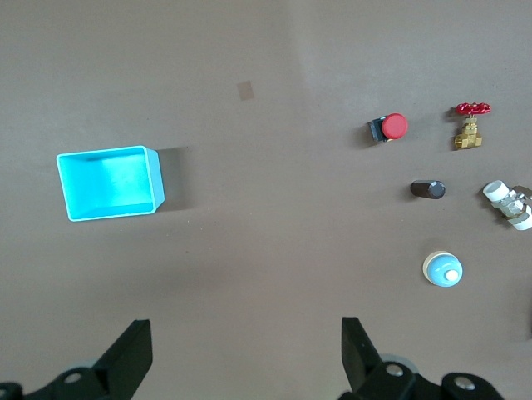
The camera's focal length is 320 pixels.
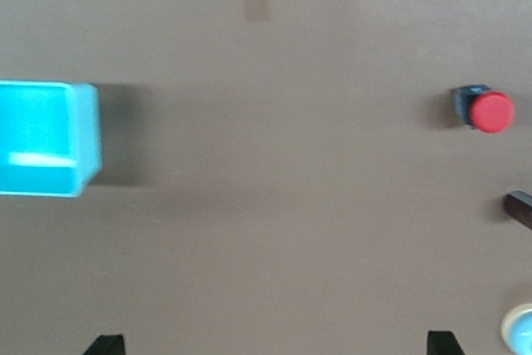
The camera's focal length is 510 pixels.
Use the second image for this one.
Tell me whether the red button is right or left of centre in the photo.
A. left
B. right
B
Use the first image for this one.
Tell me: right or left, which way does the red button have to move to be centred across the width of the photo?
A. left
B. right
A
